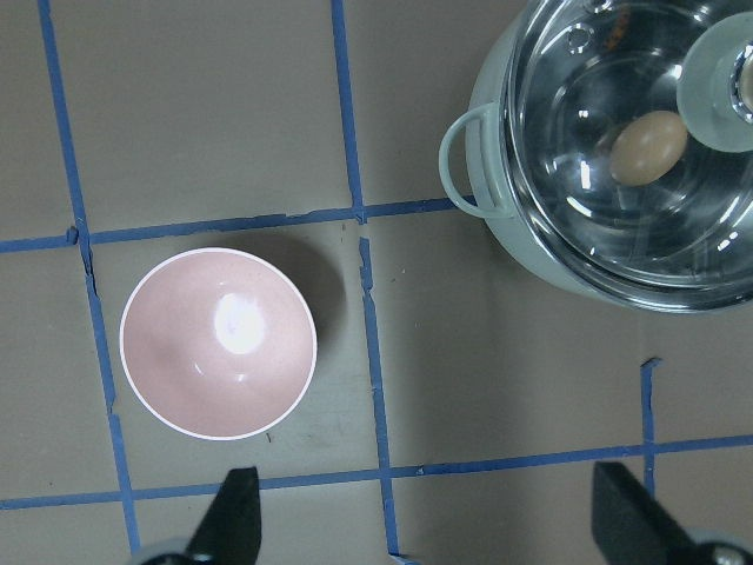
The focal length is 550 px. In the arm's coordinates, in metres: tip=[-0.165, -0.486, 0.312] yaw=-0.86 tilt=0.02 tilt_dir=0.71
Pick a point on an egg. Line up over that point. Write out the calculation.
Egg: pixel (650, 146)
Going straight down, the gripper lands at: (396, 316)
Error right in the image ≈ 0.177 m
Error up in the image ≈ 0.130 m
Image right, in the arm's axes = (cos(yaw), sin(yaw)) = (cos(-0.86), sin(-0.86)) = (0.652, -0.758)
Image up, in the arm's axes = (-sin(yaw), cos(yaw)) = (0.758, 0.652)
Move = error right × image right + error up × image up = 0.177 × (0.652, -0.758) + 0.130 × (0.758, 0.652) = (0.214, -0.049) m
New position = tip + move = (-0.165, -0.486) + (0.214, -0.049) = (0.049, -0.535) m
Distance to move = √(0.214² + (-0.049)²) = 0.220 m
Already lined up (within 0.02 m)? 0.220 ≥ 0.02, so no
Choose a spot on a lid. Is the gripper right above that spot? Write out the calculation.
Lid: pixel (633, 183)
Going straight down, the gripper lands at: (396, 316)
Error right in the image ≈ 0.176 m
Error up in the image ≈ 0.107 m
Image right, in the arm's axes = (cos(yaw), sin(yaw)) = (cos(-0.86), sin(-0.86)) = (0.652, -0.758)
Image up, in the arm's axes = (-sin(yaw), cos(yaw)) = (0.758, 0.652)
Move = error right × image right + error up × image up = 0.176 × (0.652, -0.758) + 0.107 × (0.758, 0.652) = (0.196, -0.064) m
New position = tip + move = (-0.165, -0.486) + (0.196, -0.064) = (0.031, -0.550) m
Distance to move = √(0.196² + (-0.064)²) = 0.206 m
Lined up (within 0.02 m)? 0.206 ≥ 0.02, so no
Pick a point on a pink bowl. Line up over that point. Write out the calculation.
Pink bowl: pixel (218, 334)
Going straight down, the gripper lands at: (396, 316)
Error right in the image ≈ -0.154 m
Error up in the image ≈ -0.011 m
Image right, in the arm's axes = (cos(yaw), sin(yaw)) = (cos(-0.86), sin(-0.86)) = (0.652, -0.758)
Image up, in the arm's axes = (-sin(yaw), cos(yaw)) = (0.758, 0.652)
Move = error right × image right + error up × image up = -0.154 × (0.652, -0.758) + (-0.011) × (0.758, 0.652) = (-0.109, 0.110) m
New position = tip + move = (-0.165, -0.486) + (-0.109, 0.110) = (-0.274, -0.376) m
Distance to move = √((-0.109)² + 0.110²) = 0.155 m
Already lined up (within 0.02 m)? 0.155 ≥ 0.02, so no
